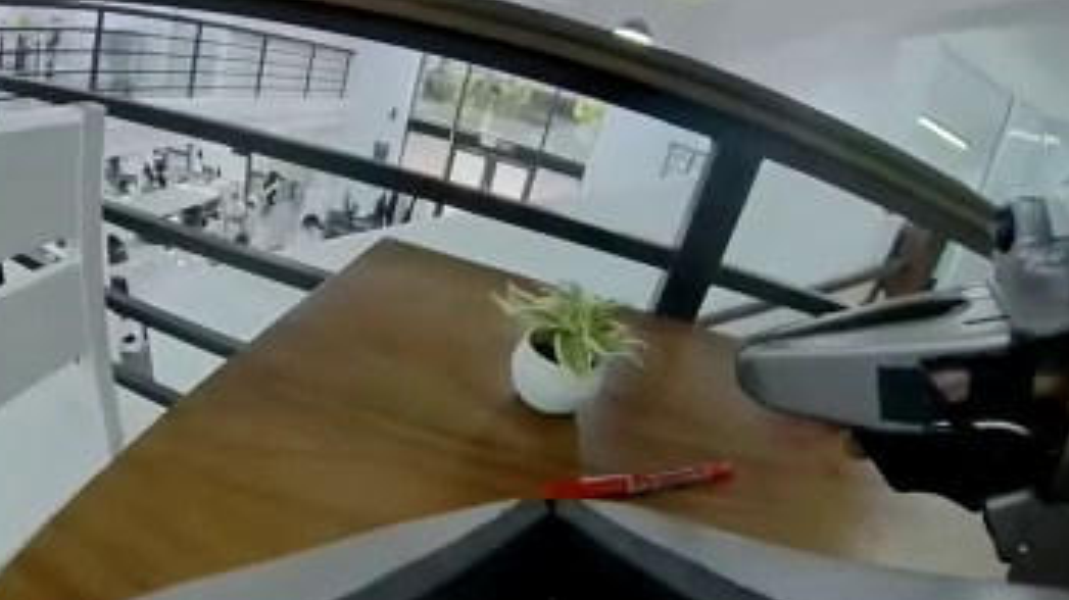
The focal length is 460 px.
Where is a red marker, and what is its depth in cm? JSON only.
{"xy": [589, 488], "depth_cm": 23.8}
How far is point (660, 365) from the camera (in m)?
0.408
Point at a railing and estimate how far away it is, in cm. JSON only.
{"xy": [751, 130], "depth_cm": 50.3}
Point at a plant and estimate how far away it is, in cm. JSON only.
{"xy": [583, 329], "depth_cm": 28.3}
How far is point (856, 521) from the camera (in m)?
0.268
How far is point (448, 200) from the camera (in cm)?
57.1
